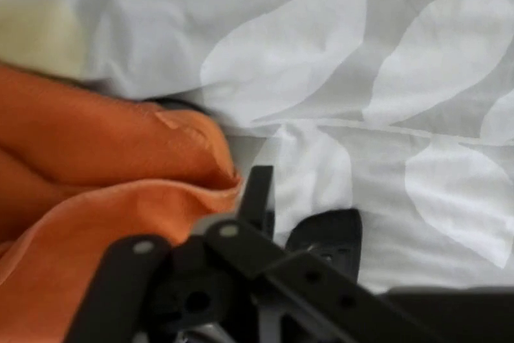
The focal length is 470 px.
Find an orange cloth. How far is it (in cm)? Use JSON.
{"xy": [10, 157], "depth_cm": 31.9}
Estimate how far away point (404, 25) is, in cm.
34.2
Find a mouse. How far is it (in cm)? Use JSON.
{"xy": [329, 233], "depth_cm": 40.3}
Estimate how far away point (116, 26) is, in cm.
29.9
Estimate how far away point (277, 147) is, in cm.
37.0
